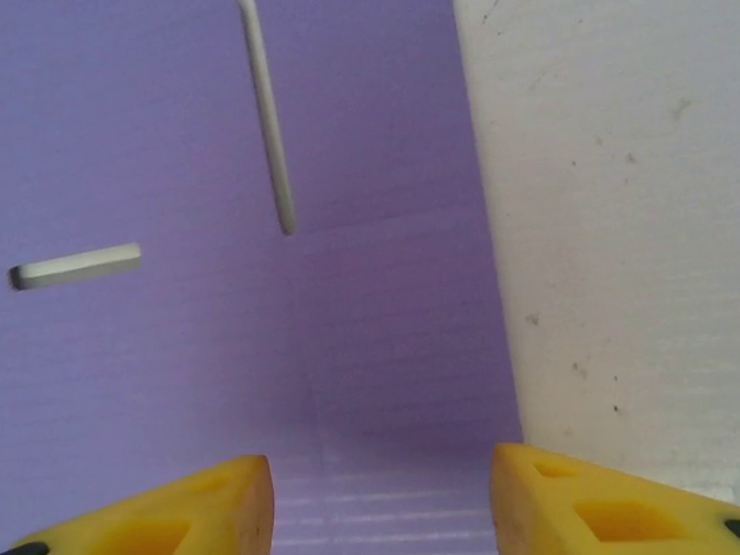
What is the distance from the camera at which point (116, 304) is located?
115mm

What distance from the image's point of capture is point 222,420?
0.372 feet

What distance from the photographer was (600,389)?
0.312ft

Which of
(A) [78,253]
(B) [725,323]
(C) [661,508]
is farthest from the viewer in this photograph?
(A) [78,253]

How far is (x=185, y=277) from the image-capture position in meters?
0.111

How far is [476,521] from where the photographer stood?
0.341 feet

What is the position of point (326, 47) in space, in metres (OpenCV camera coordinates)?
(-0.008, -0.043, 0.097)

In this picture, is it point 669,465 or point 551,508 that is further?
point 669,465

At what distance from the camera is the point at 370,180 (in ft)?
0.325

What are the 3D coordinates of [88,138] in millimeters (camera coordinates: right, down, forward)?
(-60, -30, 111)

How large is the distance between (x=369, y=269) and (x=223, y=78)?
0.155ft

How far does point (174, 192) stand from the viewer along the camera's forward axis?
0.108m

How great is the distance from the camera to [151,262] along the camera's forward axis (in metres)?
0.112

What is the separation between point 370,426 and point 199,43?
0.083 metres

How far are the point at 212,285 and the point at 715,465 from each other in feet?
0.327

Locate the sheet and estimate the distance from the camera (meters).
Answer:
(377, 354), 0.103 meters

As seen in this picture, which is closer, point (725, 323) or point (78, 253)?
point (725, 323)
